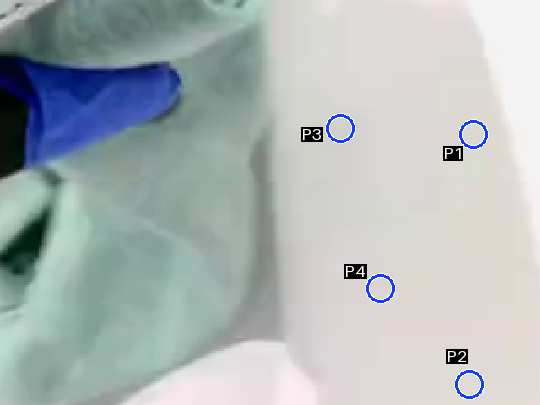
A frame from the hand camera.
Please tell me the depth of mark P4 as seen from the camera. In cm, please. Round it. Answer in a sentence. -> Seen from the camera, mark P4 lies at a depth of 16cm.
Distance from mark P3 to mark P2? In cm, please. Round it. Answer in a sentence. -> In the real scene, mark P2 and mark P3 are separated by 6cm, point to point.
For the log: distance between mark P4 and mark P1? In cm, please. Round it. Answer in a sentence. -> A string stretched from mark P4 to mark P1 would measure 4cm.
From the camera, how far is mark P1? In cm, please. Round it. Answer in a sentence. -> The camera depth at mark P1 is 15cm.
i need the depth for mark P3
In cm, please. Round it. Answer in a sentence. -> Mark P3 is at a depth of 17cm.
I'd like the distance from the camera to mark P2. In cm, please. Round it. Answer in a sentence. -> The distance from the camera to mark P2 is 15cm.
